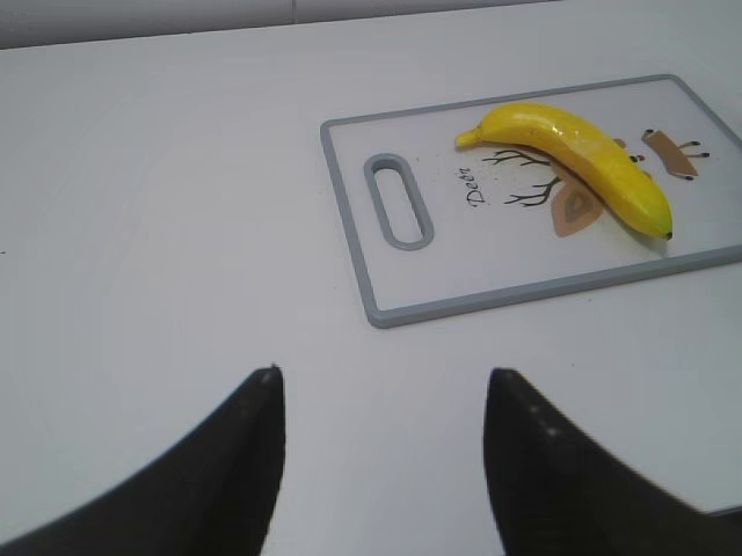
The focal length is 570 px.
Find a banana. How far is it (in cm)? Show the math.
Location: (545, 127)
Endpoints: (486, 116), (667, 201)
Apparent span = √((667 − 486)² + (201 − 116)²) = 200 px
True span ≈ 16.1 cm
Depth = focal length × true span ÷ apparent span = 570 × 16.1 ÷ 200 = 45.9 cm
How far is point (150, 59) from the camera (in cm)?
59.8
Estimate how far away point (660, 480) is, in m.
0.331
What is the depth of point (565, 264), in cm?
42.2
